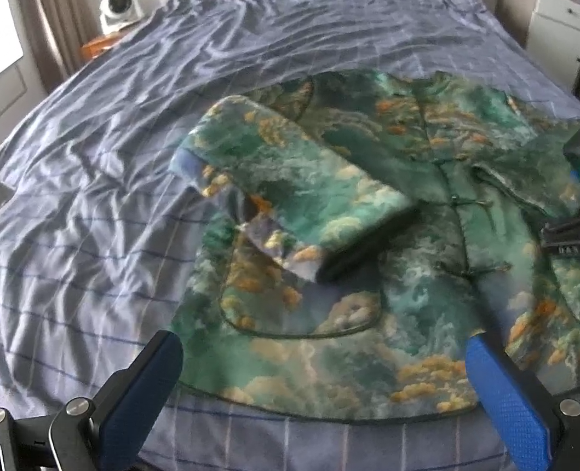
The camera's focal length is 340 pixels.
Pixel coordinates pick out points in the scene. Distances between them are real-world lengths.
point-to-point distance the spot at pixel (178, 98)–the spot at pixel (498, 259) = 22 inches
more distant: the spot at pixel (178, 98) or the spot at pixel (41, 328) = the spot at pixel (178, 98)
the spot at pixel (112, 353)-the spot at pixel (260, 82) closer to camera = the spot at pixel (112, 353)
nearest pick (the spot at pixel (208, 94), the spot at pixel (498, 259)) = the spot at pixel (498, 259)
